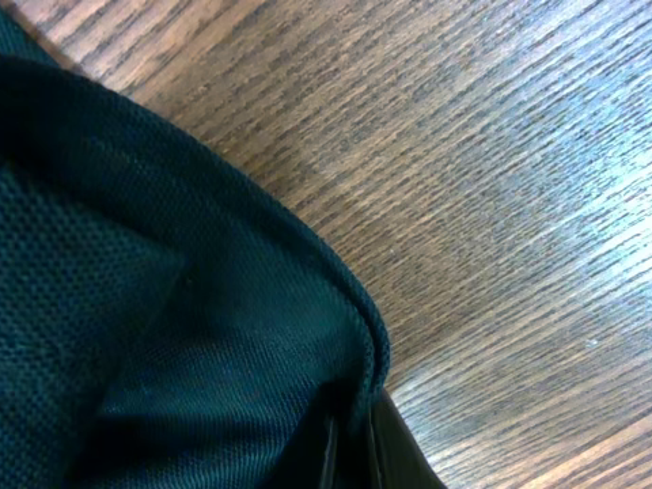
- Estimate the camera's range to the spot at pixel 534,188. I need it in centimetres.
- About 8 centimetres.
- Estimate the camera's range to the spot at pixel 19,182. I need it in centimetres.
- About 7 centimetres.
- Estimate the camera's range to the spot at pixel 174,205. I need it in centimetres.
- About 9 centimetres.
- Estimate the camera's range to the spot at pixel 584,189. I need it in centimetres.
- About 8 centimetres.
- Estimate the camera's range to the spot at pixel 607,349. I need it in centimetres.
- About 9 centimetres.
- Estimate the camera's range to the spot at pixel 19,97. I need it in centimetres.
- About 8 centimetres.
